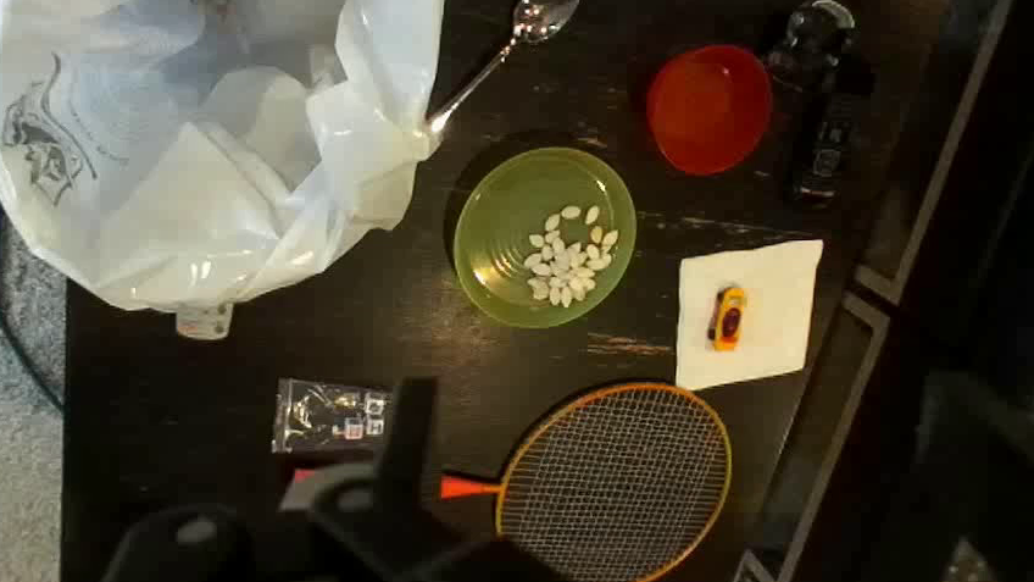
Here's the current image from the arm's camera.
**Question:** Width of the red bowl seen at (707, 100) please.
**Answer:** 11.9 cm

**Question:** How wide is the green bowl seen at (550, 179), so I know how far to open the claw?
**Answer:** 18.8 cm

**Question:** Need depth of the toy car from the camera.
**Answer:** 97.7 cm

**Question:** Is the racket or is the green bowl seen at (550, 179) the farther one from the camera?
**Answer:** the racket

